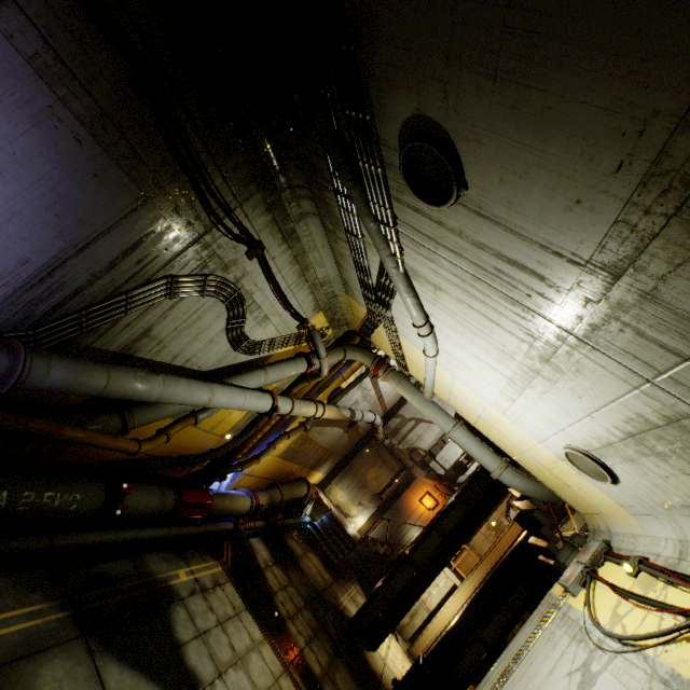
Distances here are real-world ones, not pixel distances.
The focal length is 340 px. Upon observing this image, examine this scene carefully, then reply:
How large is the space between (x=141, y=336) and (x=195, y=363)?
1.50 meters

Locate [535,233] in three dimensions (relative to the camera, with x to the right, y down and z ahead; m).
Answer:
(1.79, -1.05, 3.25)

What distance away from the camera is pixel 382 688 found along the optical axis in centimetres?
1059

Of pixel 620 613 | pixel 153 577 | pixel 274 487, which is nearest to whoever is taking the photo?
pixel 620 613

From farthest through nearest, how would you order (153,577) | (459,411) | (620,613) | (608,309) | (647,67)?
(459,411) > (153,577) > (620,613) > (608,309) > (647,67)

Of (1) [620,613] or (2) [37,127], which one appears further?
(1) [620,613]

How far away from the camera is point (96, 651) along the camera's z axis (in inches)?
192

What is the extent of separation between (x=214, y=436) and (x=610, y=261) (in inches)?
378

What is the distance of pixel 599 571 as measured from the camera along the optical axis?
6.45 meters

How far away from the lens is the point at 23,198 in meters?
3.95

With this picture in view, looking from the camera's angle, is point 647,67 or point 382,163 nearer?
point 647,67

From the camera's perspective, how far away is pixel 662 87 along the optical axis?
1905mm

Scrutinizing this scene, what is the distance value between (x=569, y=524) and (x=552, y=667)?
8.33 m

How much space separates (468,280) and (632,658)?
526 cm

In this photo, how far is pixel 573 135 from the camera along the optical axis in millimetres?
2406

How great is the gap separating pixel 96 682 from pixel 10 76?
7.19 meters

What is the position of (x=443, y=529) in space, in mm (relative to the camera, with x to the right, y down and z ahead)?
(3731, 6992, 13047)

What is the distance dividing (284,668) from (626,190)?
10398 millimetres

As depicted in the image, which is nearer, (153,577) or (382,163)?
(382,163)

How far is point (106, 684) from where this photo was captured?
4.65 metres

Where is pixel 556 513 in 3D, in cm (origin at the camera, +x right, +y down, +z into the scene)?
(787, 627, 1281)

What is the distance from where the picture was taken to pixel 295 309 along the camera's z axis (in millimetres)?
8633

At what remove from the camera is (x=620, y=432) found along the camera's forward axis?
14.9ft
